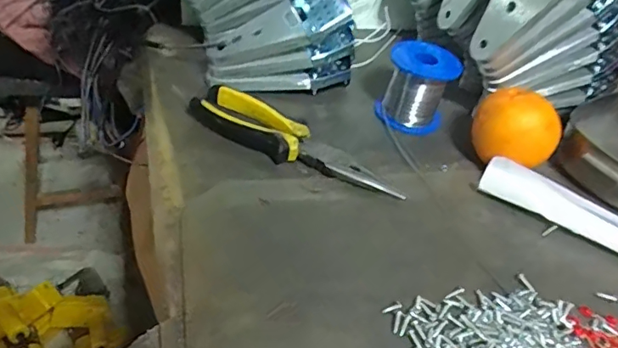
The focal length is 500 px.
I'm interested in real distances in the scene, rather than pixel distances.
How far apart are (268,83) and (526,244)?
0.264 metres

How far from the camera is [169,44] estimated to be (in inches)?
20.18

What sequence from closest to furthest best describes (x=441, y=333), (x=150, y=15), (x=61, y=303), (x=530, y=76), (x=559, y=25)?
(x=441, y=333) → (x=559, y=25) → (x=530, y=76) → (x=150, y=15) → (x=61, y=303)

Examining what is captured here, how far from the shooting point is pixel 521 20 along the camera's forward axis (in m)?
0.428

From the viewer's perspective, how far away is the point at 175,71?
0.508 metres

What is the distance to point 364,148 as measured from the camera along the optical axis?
45.6 cm

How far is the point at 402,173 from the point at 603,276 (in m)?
0.169

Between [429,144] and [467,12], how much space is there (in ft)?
0.459

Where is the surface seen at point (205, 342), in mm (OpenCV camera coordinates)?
(-59, 96, 288)

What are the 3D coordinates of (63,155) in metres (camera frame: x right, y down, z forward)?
(-0.667, -0.050, 1.366)

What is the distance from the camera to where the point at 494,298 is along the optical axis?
1.125ft

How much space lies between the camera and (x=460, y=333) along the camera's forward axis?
0.318 metres

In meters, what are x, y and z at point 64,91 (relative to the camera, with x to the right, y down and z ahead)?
(-0.431, -0.146, 0.885)

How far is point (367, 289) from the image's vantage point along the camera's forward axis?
333mm

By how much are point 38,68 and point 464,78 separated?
65.1 cm

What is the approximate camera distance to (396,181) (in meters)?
0.423

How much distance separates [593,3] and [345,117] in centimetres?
23.2

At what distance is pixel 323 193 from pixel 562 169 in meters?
0.230

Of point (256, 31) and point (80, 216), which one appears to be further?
point (80, 216)

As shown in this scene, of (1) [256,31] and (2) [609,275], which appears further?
(1) [256,31]

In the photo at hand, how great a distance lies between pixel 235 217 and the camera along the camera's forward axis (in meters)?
0.362

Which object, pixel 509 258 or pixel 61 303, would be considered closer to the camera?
pixel 509 258

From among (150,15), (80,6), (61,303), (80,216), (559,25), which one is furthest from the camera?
(80,216)
